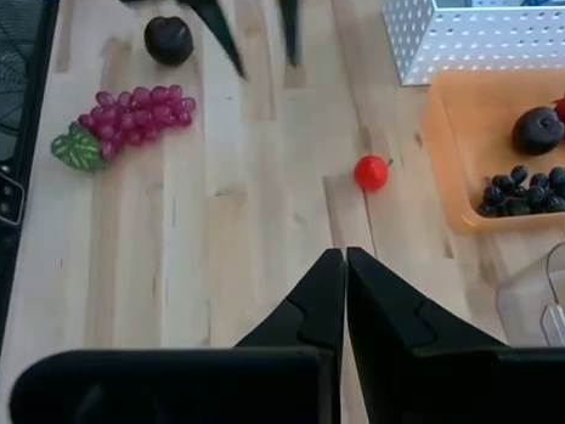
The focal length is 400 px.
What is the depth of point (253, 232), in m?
0.425
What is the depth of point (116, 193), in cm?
42.9
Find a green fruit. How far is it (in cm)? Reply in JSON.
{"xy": [77, 145], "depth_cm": 40.0}
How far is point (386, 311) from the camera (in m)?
0.071
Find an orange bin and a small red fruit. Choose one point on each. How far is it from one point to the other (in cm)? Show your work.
Orange bin: at (479, 97), depth ~ 50.1 cm
Small red fruit: at (371, 170), depth ~ 43.0 cm
Difference in the image plane ~ 17.8 cm
Depth difference = 50.1 - 43.0 = 7.1 cm
Distance = sqrt(difference in the image plane**2 + depth difference**2) = sqrt(17.8**2 + 7.1**2) = 19.2 cm
